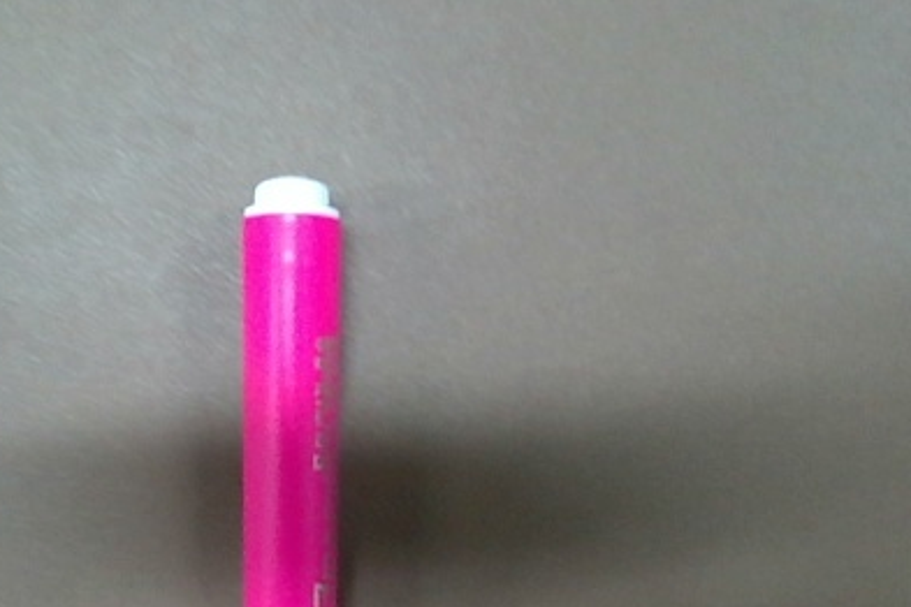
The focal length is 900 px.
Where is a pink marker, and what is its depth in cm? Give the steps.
Position in the image: (293, 228)
Opposite edges: (244, 481), (334, 481)
Span in pixels = 334 - 244 = 90 px
Real span ~ 1.4 cm
Depth = focal length * real span / span in pixels = 900 * 1.4 / 90 = 14.0 cm
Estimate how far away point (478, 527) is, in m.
0.156
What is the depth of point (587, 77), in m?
0.145
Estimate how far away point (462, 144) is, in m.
0.146
